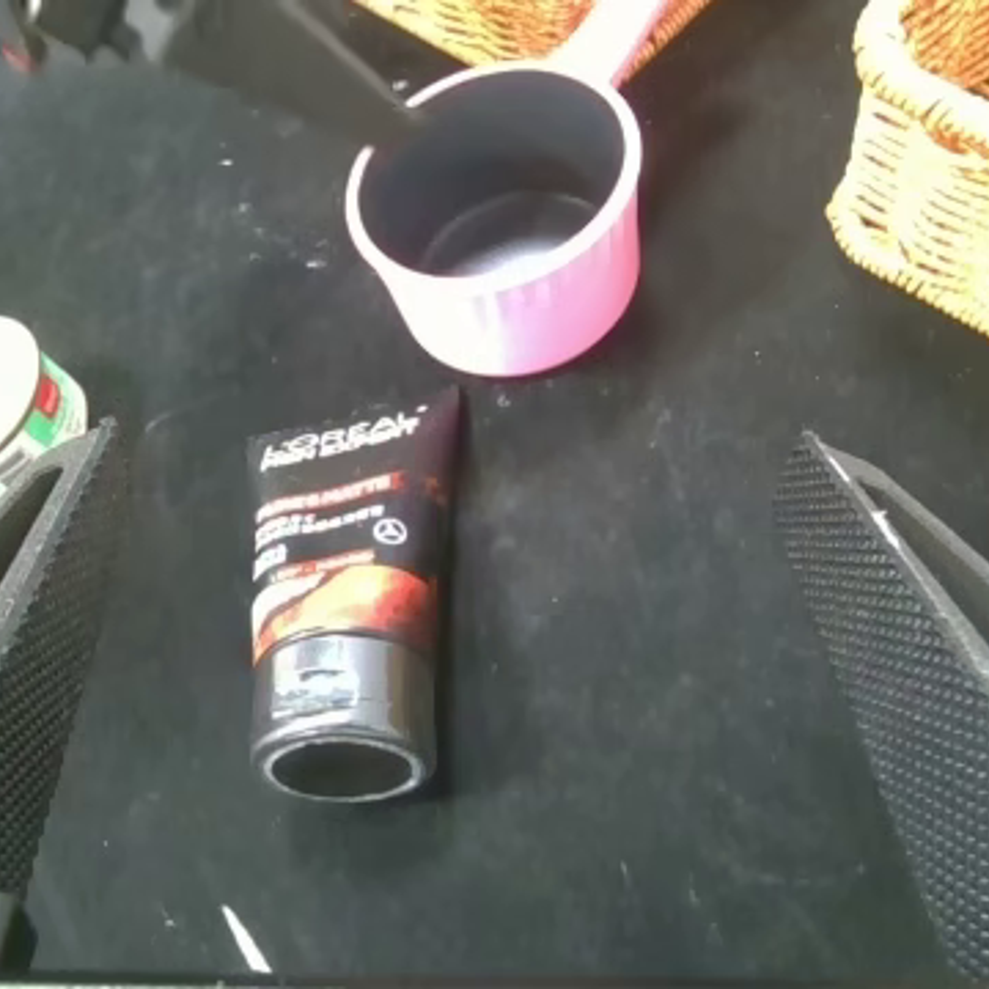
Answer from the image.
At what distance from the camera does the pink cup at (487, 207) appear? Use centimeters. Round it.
Approximately 33 centimeters.
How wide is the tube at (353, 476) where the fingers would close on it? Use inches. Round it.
Approximately 2 inches.
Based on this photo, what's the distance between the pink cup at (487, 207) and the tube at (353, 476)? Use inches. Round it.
Approximately 5 inches.
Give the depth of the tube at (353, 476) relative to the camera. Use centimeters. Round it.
Approximately 27 centimeters.
